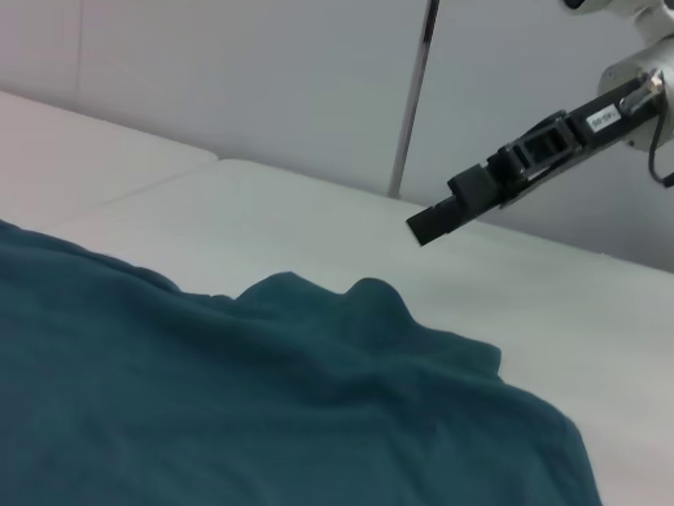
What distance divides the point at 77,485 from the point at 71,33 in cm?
66.4

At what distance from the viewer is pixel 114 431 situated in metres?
0.369

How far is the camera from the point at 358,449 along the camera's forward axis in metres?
0.388

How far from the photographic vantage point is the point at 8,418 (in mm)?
366

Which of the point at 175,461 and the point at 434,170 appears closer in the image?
the point at 175,461

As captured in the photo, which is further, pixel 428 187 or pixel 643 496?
pixel 428 187

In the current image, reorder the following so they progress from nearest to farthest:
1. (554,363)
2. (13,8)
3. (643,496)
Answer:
(643,496), (554,363), (13,8)

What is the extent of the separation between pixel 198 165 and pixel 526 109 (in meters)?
0.326

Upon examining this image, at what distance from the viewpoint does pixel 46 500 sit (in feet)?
1.060

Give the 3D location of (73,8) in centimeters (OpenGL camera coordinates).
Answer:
(-28.6, 26.6, -86.4)

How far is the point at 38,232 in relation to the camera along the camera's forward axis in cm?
55.7

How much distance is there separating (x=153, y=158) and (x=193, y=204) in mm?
132

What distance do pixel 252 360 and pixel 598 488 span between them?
0.627 feet

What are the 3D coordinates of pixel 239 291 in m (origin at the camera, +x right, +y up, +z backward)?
(-0.067, -0.026, -0.540)

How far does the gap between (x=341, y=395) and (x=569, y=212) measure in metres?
0.425

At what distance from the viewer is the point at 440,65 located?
757 millimetres

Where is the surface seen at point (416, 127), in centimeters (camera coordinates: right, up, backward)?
(7.9, 12.5, -78.4)

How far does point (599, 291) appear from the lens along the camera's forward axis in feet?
2.157

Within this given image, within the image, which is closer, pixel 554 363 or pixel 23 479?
pixel 23 479

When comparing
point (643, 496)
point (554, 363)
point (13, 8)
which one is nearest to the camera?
point (643, 496)

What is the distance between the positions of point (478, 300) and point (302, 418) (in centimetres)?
23.5

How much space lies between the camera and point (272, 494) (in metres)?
0.348

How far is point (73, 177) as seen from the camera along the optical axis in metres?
0.697
